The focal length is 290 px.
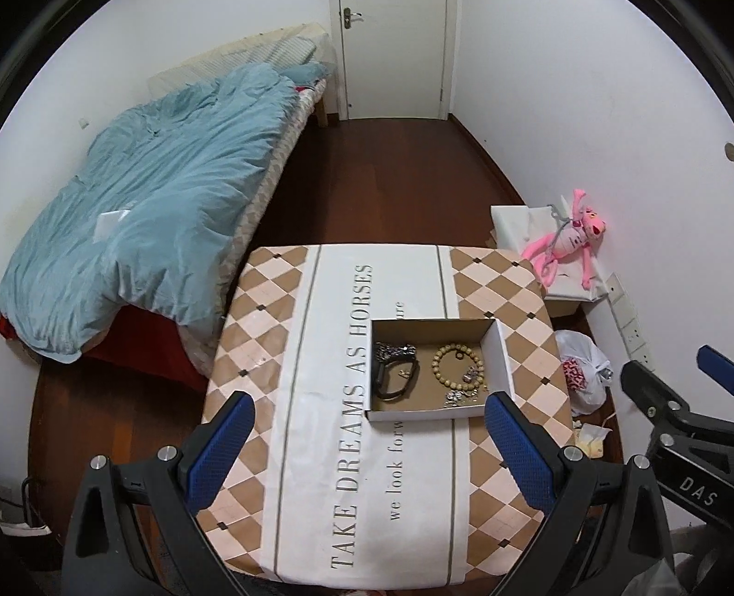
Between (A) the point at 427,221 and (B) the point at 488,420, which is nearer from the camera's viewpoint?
(B) the point at 488,420

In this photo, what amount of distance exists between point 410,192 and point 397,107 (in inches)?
48.29

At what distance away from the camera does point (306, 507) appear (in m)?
0.28

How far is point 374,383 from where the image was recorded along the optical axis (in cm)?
35.7

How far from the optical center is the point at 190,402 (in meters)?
0.79

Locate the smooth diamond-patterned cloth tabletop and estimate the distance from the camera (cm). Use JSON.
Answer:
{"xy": [496, 298], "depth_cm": 46.4}

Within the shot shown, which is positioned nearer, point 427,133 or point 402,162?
point 402,162

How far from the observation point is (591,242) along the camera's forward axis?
74.0 cm

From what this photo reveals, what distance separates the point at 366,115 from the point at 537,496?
2.60 m

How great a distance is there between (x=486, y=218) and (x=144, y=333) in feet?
4.72

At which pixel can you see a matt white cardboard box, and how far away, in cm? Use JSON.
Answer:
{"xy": [438, 367], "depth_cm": 39.1}

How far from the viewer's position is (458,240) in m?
1.20

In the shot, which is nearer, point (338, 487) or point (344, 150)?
point (338, 487)

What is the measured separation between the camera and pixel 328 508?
28.5 centimetres

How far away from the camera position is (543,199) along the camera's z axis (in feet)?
3.46

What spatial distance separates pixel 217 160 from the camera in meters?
0.57

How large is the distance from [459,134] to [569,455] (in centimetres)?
241.6

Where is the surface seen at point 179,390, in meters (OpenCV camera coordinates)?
(-0.667, 0.318, 0.810)

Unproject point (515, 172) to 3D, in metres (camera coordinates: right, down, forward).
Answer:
(0.788, -0.678, 1.262)
